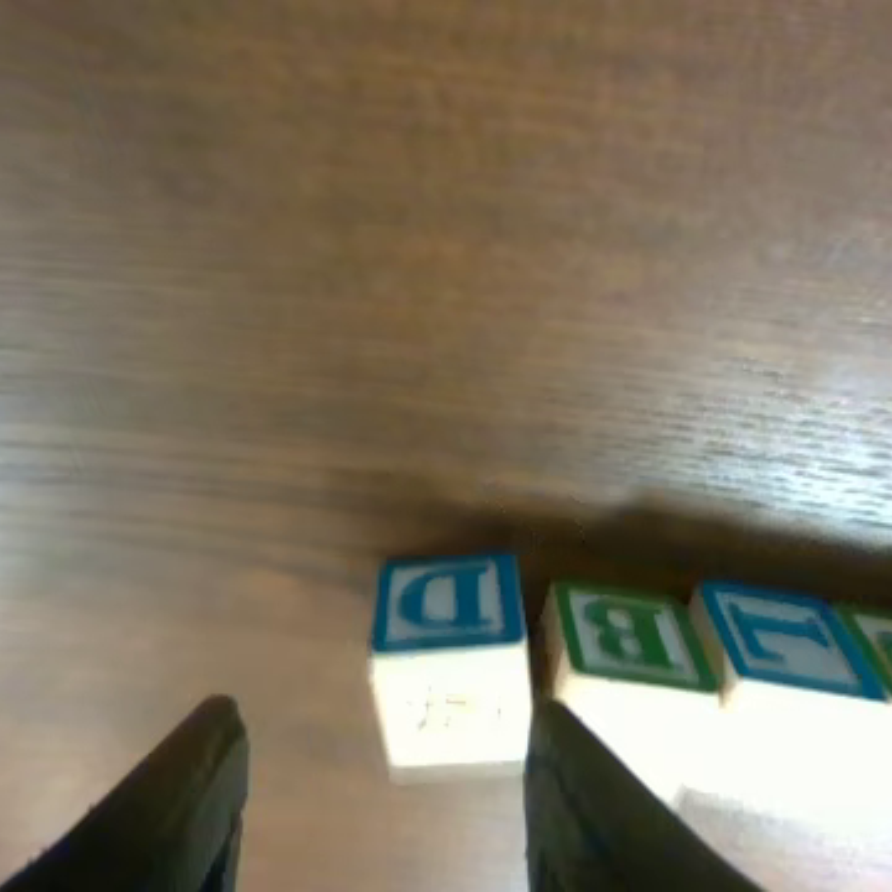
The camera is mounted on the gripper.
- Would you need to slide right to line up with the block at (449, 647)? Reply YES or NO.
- YES.
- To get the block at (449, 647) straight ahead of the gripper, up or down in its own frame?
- Down.
